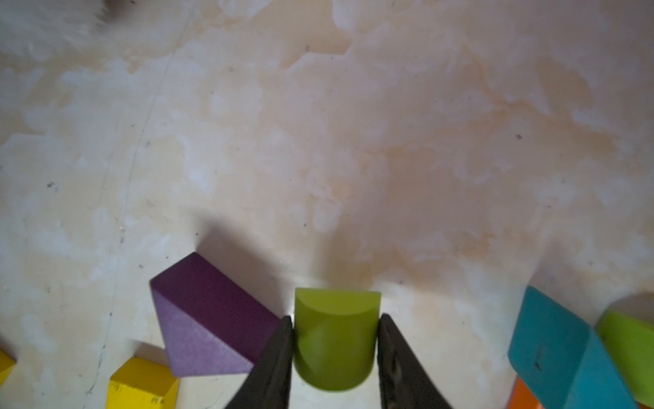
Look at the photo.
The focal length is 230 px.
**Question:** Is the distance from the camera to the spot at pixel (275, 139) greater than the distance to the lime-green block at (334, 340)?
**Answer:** yes

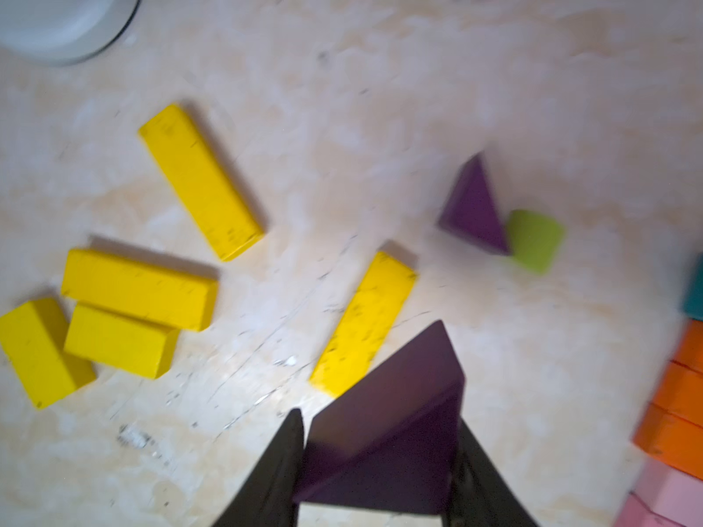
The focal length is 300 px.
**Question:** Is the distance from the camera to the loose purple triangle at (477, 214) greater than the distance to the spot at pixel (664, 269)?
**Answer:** no

